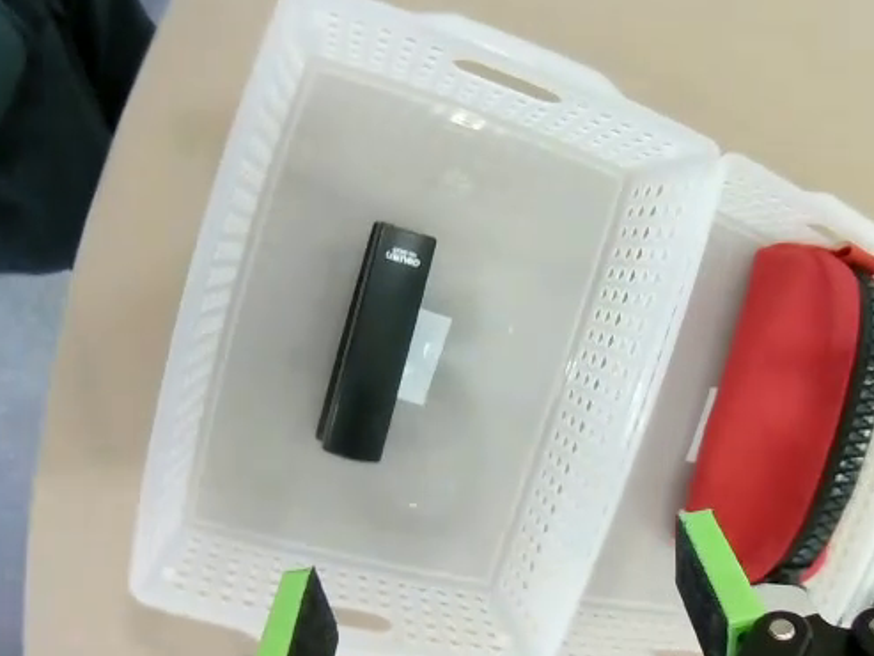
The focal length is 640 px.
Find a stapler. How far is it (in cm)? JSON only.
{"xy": [376, 341], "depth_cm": 29.1}
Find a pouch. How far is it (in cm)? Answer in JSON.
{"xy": [782, 405], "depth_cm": 33.4}
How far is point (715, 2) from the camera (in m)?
0.344
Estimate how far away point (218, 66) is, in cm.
28.9
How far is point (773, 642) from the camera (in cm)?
9.1
